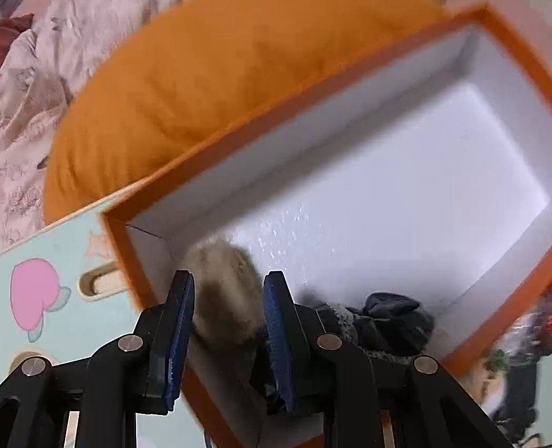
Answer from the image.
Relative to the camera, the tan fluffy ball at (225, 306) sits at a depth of 14 centimeters.
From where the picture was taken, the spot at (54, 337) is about 17 centimeters away.
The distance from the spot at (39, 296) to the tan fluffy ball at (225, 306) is 14 centimeters.
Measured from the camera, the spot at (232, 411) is 12 centimeters away.
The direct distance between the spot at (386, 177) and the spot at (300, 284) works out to 7 centimeters.
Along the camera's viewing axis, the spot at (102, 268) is 18 centimeters out.
